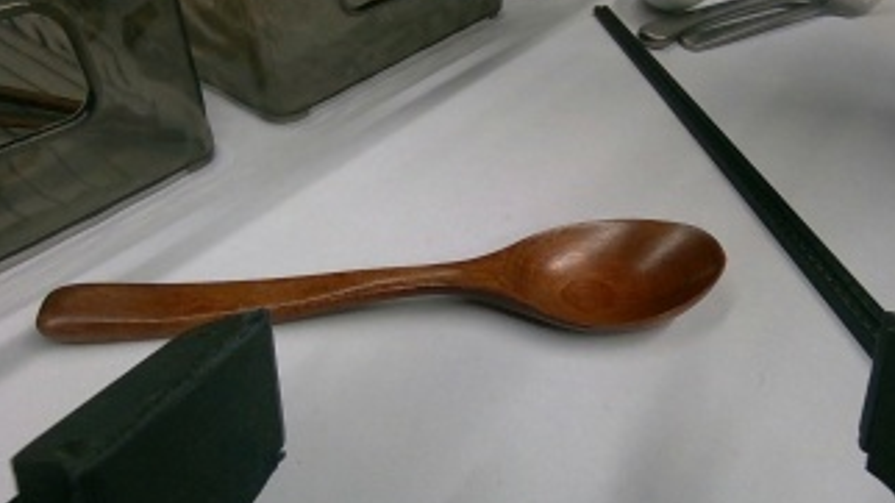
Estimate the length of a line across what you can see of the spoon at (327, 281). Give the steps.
True size ≈ 17.9 cm
Endpoints: (58, 287), (720, 274)
Size in pixels = √((720 - 58)² + (287 - 274)²) = 662 px
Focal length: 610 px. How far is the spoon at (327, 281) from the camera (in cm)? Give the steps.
Depth = focal length · true size / size in pixels = 610 · 17.9 / 662 = 16.5 cm
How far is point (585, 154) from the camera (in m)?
0.238
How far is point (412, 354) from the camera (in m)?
0.165
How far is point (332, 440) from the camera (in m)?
0.145
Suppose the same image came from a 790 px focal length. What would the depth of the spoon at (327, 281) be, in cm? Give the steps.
Depth = focal length · true size / size in pixels = 790 · 17.9 / 662 = 21.4 cm
